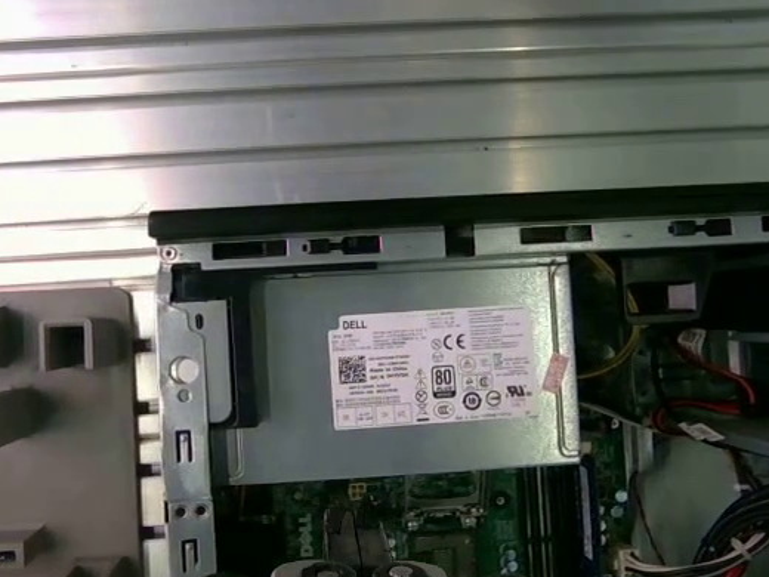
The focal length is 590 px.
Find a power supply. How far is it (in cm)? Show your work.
Pixel: (408, 376)
Opposite edges: (388, 265), (401, 473)
Apparent size = sqrt((401 - 388)^2 + (473 - 265)^2) = 208 px
Physical size: about 7.8 cm
Distance = focal length * physical size / apparent size = 590 * 7.8 / 208 = 22.1 cm
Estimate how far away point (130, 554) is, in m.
0.367
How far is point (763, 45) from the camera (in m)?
0.388
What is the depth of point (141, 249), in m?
0.379
